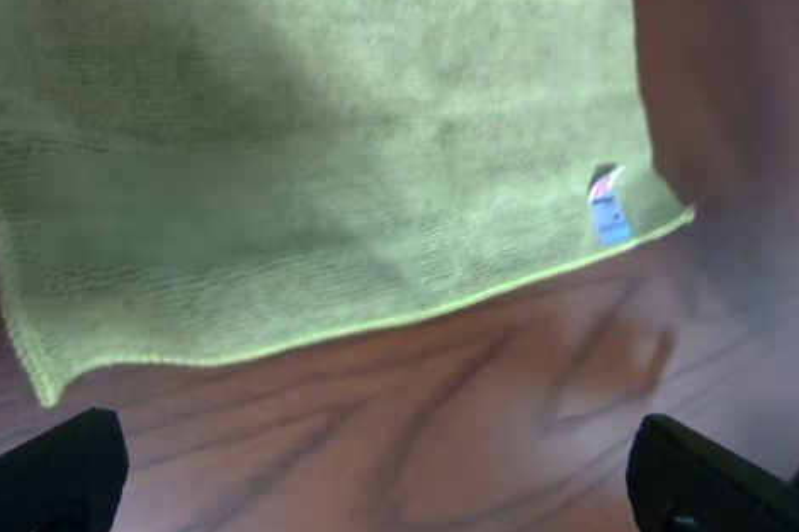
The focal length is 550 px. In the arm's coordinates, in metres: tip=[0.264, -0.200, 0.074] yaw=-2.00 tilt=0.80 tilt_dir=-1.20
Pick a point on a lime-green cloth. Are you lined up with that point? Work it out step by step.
Lime-green cloth: pixel (296, 123)
Going straight down, the gripper lands at: (202, 375)
Error right in the picture ≈ 0.025 m
Error up in the picture ≈ 0.080 m
Picture right, in the arm's axes = (cos(yaw), sin(yaw)) = (cos(-2.00), sin(-2.00)) = (-0.416, -0.909)
Picture up, in the arm's axes = (-sin(yaw), cos(yaw)) = (0.909, -0.416)
Move = error right · picture right + error up · picture up = 0.025 · (-0.416, -0.909) + 0.080 · (0.909, -0.416) = (0.062, -0.056) m
Goal = tip + move = (0.264, -0.200) + (0.062, -0.056) = (0.326, -0.256) m
Distance to move = √(0.062² + (-0.056)²) = 0.084 m
Lined up (within 0.02 m)? 0.084 ≥ 0.02, so no
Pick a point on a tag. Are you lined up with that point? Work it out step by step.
Tag: pixel (611, 223)
Going straight down, the gripper lands at: (202, 375)
Error right in the picture ≈ 0.197 m
Error up in the picture ≈ 0.060 m
Picture right, in the arm's axes = (cos(yaw), sin(yaw)) = (cos(-2.00), sin(-2.00)) = (-0.416, -0.909)
Picture up, in the arm's axes = (-sin(yaw), cos(yaw)) = (0.909, -0.416)
Move = error right · picture right + error up · picture up = 0.197 · (-0.416, -0.909) + 0.060 · (0.909, -0.416) = (-0.027, -0.204) m
Goal = tip + move = (0.264, -0.200) + (-0.027, -0.204) = (0.237, -0.404) m
Distance to move = √((-0.027)² + (-0.204)²) = 0.206 m
Lined up (within 0.02 m)? 0.206 ≥ 0.02, so no
